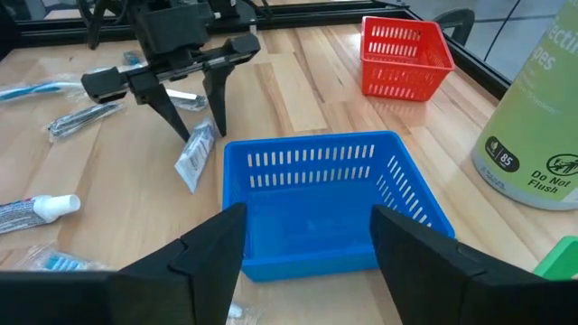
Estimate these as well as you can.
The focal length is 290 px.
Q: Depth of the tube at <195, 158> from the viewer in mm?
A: 291 millimetres
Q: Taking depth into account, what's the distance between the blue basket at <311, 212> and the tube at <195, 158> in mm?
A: 125 millimetres
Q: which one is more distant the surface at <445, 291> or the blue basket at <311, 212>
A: The blue basket at <311, 212>
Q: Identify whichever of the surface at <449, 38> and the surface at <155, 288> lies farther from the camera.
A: The surface at <449, 38>
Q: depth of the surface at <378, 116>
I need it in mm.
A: 375 millimetres
